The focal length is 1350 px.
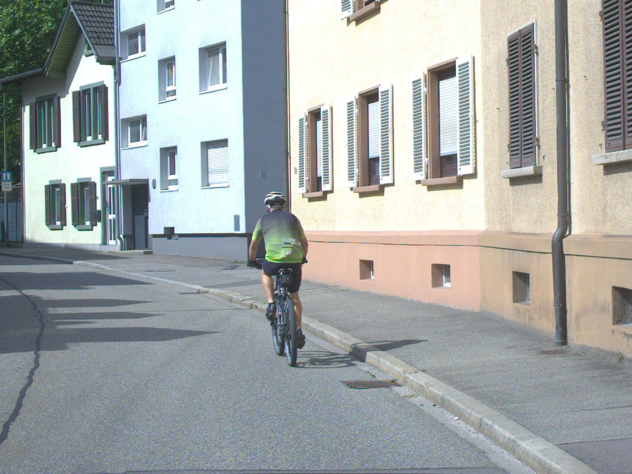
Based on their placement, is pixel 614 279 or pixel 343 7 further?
pixel 343 7

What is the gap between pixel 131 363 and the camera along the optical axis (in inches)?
548

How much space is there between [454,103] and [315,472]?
11.5 metres

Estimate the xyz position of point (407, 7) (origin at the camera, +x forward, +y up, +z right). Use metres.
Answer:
(20.41, 3.44, 1.37)

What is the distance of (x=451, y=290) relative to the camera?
18.4 metres

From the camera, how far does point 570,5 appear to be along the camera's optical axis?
13203 mm

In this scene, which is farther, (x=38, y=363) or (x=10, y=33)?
(x=10, y=33)

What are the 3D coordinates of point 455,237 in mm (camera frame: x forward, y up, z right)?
(18294, -4, 1882)

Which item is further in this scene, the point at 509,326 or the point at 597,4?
the point at 509,326

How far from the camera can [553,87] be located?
14301mm

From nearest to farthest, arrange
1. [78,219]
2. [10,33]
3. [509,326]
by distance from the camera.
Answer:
[509,326] < [78,219] < [10,33]

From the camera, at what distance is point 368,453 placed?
8675 mm

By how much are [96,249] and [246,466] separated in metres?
38.8

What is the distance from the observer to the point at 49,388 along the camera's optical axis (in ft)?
38.8

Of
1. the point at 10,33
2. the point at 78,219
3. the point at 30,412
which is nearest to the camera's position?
the point at 30,412

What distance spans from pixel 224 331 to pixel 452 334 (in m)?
3.55

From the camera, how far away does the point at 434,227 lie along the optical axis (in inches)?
764

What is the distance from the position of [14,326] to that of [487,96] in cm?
716

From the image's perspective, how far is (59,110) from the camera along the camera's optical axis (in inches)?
2049

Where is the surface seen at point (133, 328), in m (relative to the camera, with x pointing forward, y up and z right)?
(17.94, -1.20, -2.42)

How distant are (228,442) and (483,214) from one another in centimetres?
897

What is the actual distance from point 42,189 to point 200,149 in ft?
47.4

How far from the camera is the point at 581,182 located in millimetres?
13274
